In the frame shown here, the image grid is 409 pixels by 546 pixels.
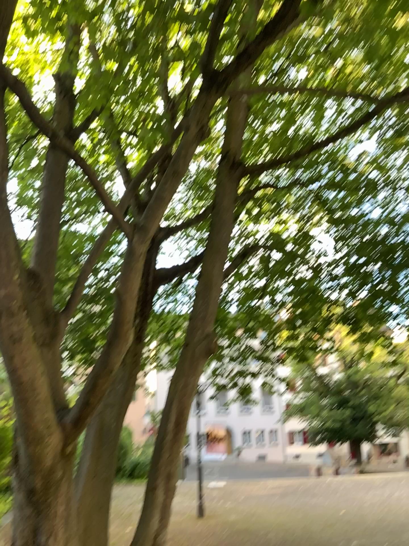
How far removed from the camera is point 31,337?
2.70 metres

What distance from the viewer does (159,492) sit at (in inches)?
142

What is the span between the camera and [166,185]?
2.77 metres

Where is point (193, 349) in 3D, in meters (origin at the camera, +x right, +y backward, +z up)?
(-0.08, -3.78, -0.68)

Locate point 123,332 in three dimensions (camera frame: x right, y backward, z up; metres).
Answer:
(-0.50, -2.87, -0.41)

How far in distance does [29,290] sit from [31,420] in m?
0.90

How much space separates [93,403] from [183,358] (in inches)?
35.9

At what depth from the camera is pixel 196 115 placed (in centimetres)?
272

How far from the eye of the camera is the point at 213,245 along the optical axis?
398 cm

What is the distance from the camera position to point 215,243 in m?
3.98

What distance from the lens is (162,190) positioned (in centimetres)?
278

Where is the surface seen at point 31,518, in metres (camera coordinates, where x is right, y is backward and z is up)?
(-1.23, -3.26, -1.79)

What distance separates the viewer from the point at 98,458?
3.53m

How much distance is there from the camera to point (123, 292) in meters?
2.84

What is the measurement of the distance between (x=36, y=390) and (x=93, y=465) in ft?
3.26
